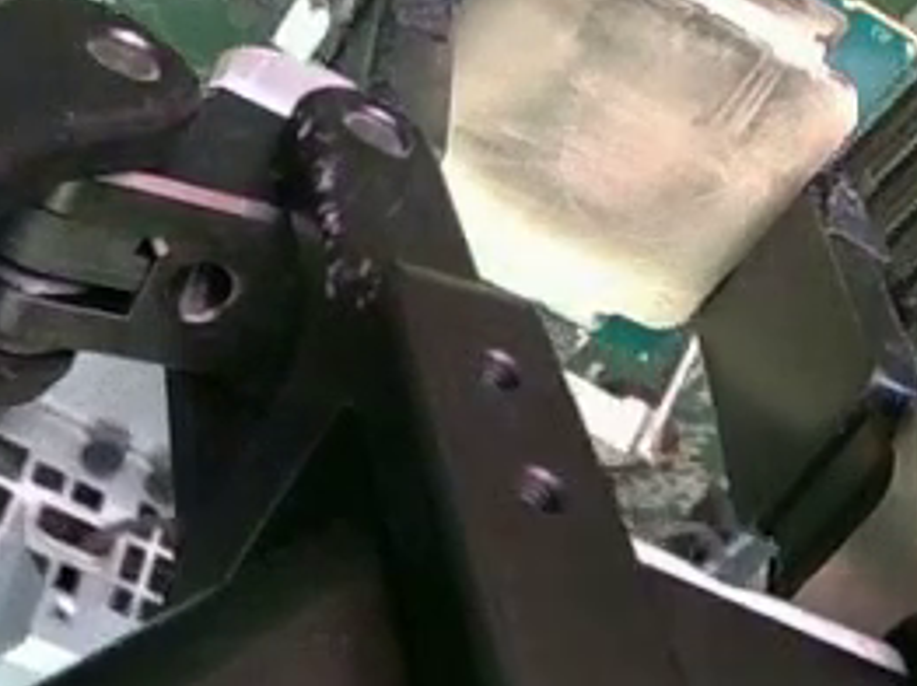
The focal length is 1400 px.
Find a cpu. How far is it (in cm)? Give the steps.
Location: (642, 113)
Edge pixels: (458, 7), (785, 205)
Span in pixels = sqrt((785 - 458)^2 + (205 - 7)^2) = 382 px
Real span: about 4.1 cm
Depth = focal length * real span / span in pixels = 1400 * 4.1 / 382 = 15.0 cm
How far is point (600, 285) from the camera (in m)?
0.157
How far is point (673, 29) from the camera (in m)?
0.138
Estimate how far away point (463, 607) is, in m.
0.069
